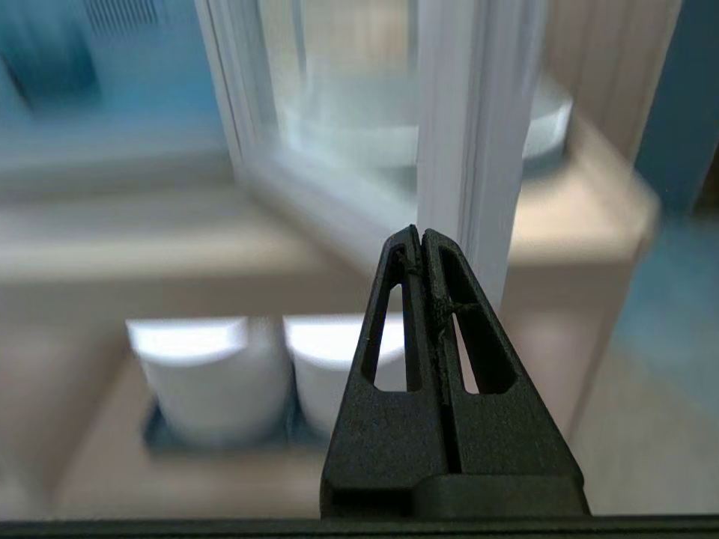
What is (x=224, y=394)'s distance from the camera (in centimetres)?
81.2

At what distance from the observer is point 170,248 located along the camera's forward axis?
522mm

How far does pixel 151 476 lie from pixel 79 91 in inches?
25.03

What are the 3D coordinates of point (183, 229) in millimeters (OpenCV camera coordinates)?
(-194, -44, 552)

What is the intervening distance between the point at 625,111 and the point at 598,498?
3.000 feet

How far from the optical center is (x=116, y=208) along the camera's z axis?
599 mm

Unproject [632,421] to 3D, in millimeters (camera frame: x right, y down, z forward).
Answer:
(754, 419, 1320)

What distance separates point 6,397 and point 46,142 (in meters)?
0.395

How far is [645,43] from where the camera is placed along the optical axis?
99.8 centimetres

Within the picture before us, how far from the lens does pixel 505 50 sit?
0.268 m

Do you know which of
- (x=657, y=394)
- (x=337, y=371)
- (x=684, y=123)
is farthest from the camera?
(x=684, y=123)

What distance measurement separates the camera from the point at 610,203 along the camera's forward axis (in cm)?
51.3

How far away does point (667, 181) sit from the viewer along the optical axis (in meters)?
2.012

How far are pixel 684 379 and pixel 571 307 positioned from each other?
1.169 meters

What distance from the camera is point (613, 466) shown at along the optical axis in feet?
4.041

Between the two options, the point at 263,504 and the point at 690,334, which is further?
the point at 690,334

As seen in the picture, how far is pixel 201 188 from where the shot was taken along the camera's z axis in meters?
0.626

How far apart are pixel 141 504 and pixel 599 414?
115.0 centimetres

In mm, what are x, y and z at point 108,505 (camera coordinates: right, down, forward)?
(-419, 395, 835)

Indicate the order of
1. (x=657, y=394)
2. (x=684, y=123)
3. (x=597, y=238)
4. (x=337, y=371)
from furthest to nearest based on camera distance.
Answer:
(x=684, y=123) → (x=657, y=394) → (x=337, y=371) → (x=597, y=238)

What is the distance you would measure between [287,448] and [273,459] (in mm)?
29

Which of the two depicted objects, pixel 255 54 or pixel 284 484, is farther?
pixel 284 484

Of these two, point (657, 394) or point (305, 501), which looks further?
point (657, 394)
